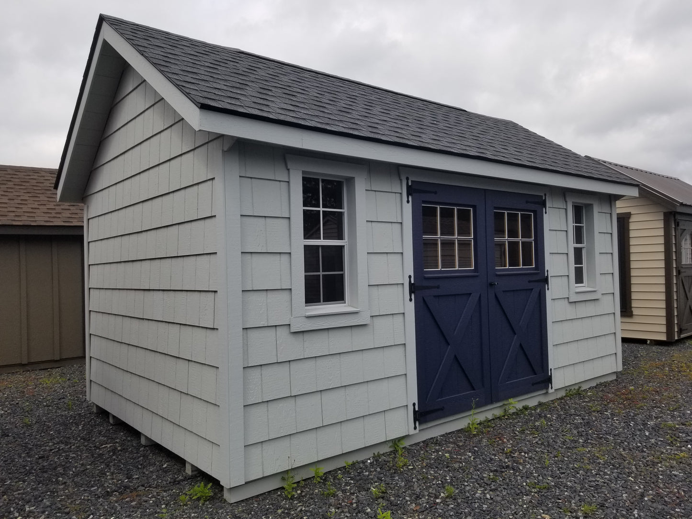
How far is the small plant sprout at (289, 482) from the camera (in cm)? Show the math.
Edge pixels: (287, 470), (293, 495)
True size ≈ 19.1 cm
Apparent size = √((293 − 287)² + (495 − 470)²) = 26 px
Focal length ≈ 500 px
Distance = focal length × true size / apparent size = 500 × 19.1 / 26 = 367.3 cm
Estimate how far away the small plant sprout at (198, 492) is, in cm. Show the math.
Edge pixels: (187, 493), (212, 493)
True size ≈ 18.5 cm
Apparent size = 212 − 187 = 25 px
Distance = focal length × true size / apparent size = 500 × 18.5 / 25 = 370.0 cm
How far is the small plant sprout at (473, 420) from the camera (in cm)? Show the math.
Edge pixels: (475, 400), (467, 431)
True size ≈ 32.5 cm
Apparent size = √((475 − 467)² + (431 − 400)²) = 32 px
Distance = focal length × true size / apparent size = 500 × 32.5 / 32 = 507.8 cm
